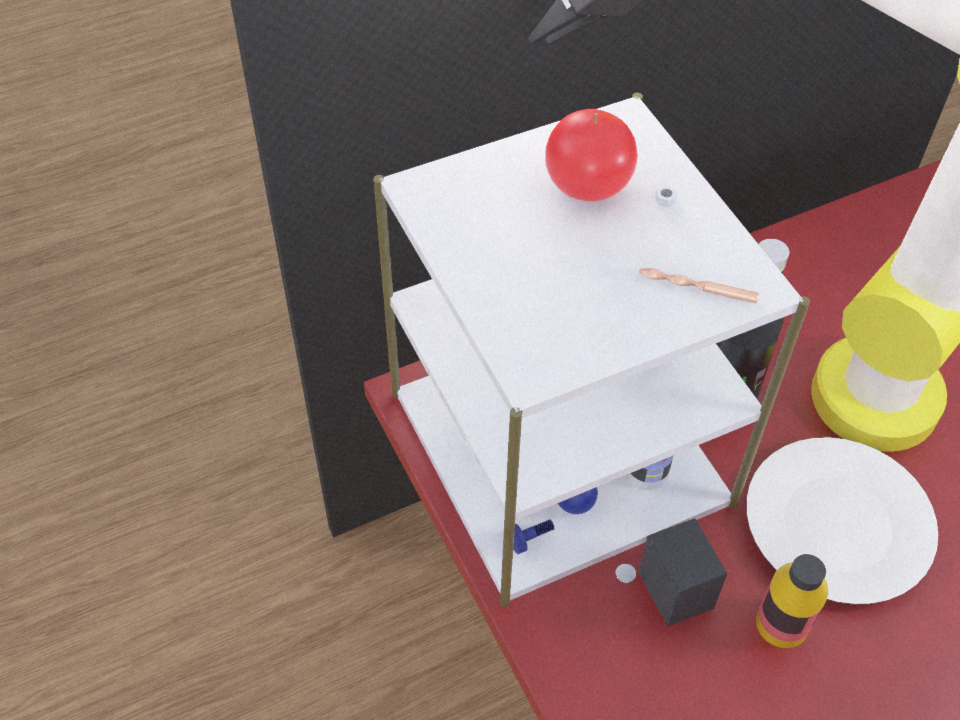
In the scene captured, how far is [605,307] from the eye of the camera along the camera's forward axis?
971mm

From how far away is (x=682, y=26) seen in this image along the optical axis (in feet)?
4.918

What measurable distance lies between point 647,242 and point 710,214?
0.066m

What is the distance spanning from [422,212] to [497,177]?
77mm

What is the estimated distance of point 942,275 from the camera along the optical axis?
1093 mm

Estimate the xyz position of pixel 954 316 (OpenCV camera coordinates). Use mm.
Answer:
(446, -41, 1134)

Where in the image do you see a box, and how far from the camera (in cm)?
(682, 572), 110.9 cm

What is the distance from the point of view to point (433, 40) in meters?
1.331

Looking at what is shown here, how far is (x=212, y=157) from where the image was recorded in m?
2.596

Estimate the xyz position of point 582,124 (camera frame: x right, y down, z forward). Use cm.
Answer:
(8.5, -19.4, 99.6)

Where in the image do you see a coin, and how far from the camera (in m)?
(625, 573), 1.190 m

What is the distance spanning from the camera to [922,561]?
118.5 centimetres

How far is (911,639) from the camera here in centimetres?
115.3

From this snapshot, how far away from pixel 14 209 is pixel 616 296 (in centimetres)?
188.0

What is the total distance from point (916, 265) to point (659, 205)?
0.260 meters

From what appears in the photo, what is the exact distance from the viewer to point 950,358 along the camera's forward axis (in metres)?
1.355

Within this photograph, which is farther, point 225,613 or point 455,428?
point 225,613

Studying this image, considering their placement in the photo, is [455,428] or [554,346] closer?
[554,346]

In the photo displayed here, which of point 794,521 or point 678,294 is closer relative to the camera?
point 678,294
